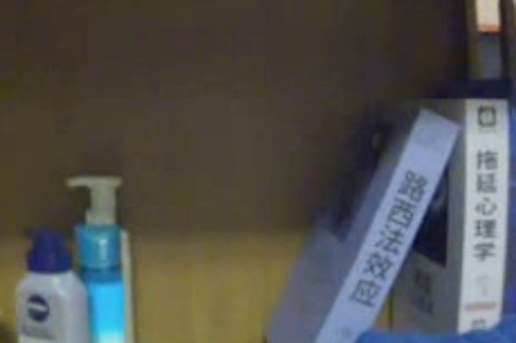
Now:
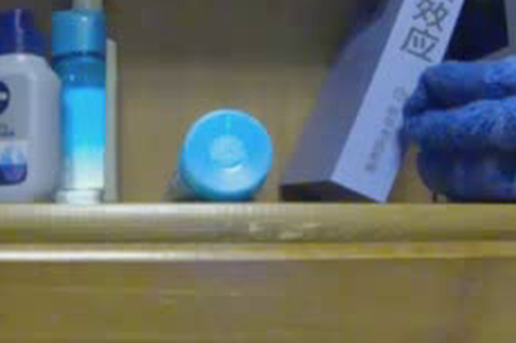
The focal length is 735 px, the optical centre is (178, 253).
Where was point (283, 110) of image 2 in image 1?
[267, 279]
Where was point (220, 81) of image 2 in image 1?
[216, 253]
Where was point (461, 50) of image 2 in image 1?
[413, 247]
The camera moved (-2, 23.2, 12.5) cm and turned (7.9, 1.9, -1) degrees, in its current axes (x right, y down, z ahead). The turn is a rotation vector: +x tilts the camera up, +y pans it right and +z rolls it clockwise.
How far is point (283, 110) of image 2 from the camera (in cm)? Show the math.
Match in image 1: (267, 279)
Lens distortion: too large to triangulate
Depth by eye ≈ 53.7 cm
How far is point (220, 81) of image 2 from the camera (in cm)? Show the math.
Match in image 1: (216, 253)
Lens distortion: too large to triangulate
Depth by eye ≈ 53.5 cm
